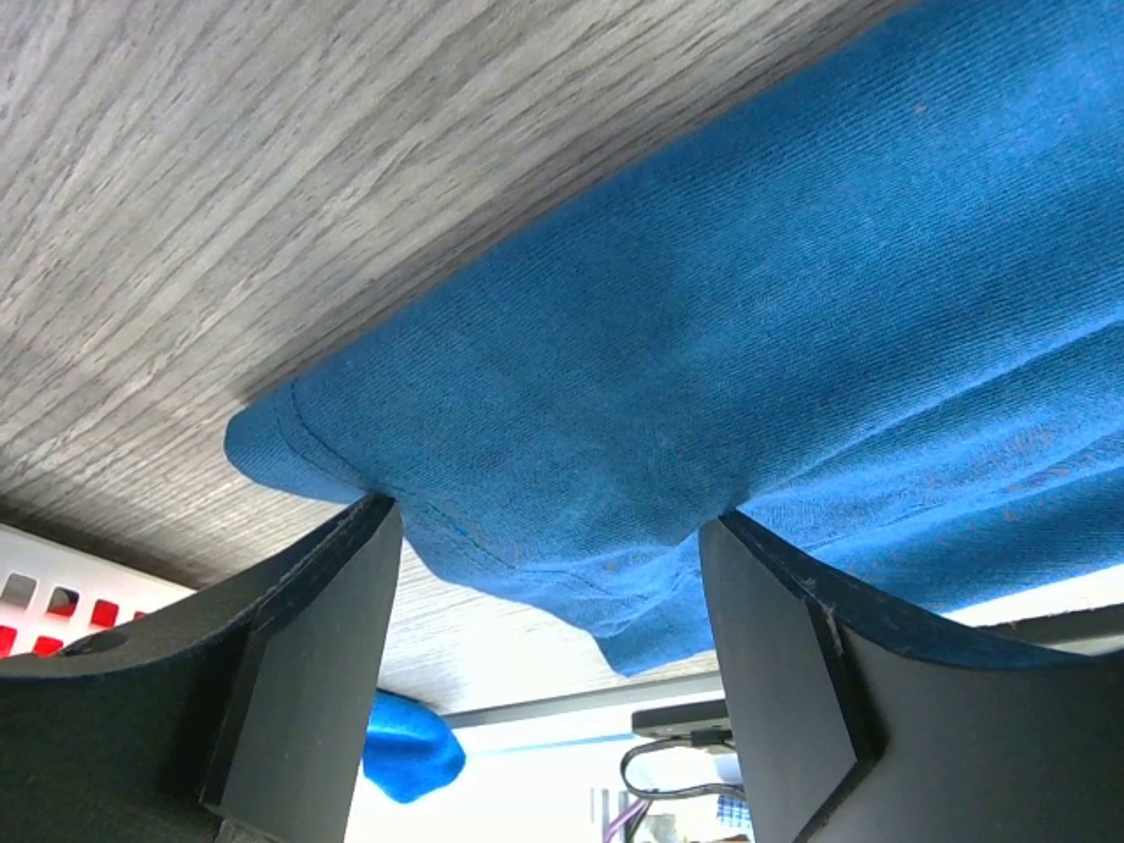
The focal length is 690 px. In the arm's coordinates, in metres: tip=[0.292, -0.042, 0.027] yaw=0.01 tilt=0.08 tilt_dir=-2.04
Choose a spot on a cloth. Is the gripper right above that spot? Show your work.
Cloth: pixel (411, 754)
Spot straight below the gripper: (548, 509)
Error right in the image ~ -0.077 m
Error up in the image ~ -0.280 m
Image right, in the arm's axes = (cos(yaw), sin(yaw)) = (cos(0.01), sin(0.01)) = (1.000, 0.010)
Image up, in the arm's axes = (-sin(yaw), cos(yaw)) = (-0.010, 1.000)
Move = error right * image right + error up * image up = -0.077 * (1.000, 0.010) + (-0.280) * (-0.010, 1.000) = (-0.074, -0.281) m
New position = tip + move = (0.292, -0.042) + (-0.074, -0.281) = (0.218, -0.323) m
Distance to move = sqrt((-0.074)**2 + (-0.281)**2) = 0.291 m
Lined up (within 0.02 m)? 0.291 >= 0.02, so no
